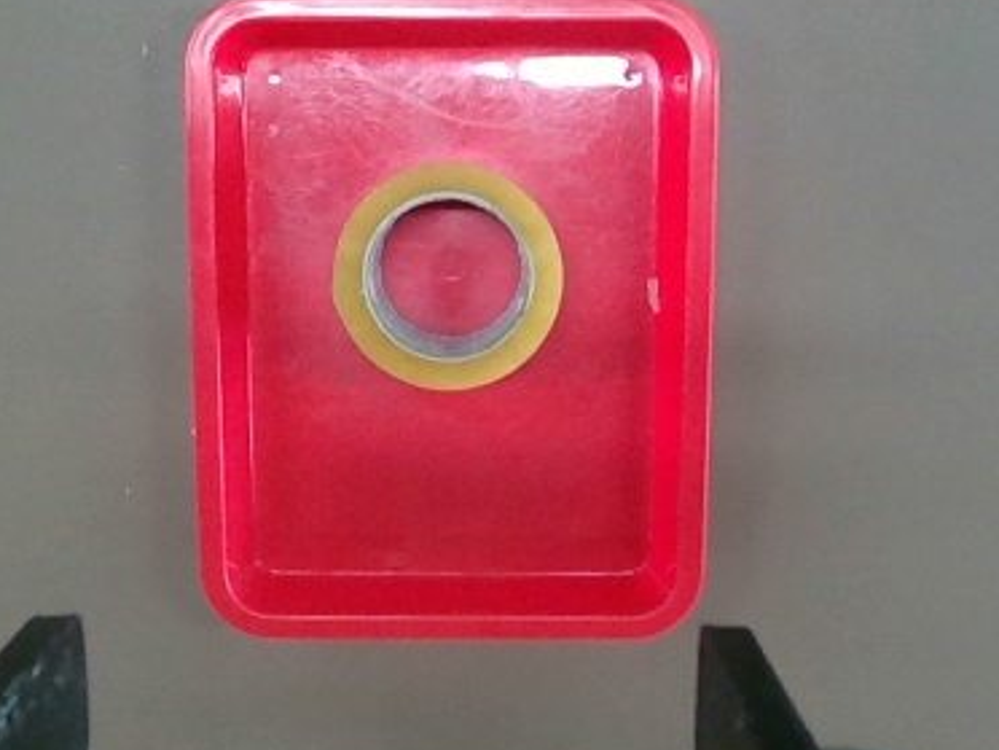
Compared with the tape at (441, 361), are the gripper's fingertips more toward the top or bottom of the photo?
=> Bottom
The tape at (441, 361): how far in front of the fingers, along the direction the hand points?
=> Roughly 13.6 inches
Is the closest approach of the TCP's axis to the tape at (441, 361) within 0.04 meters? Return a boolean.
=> True
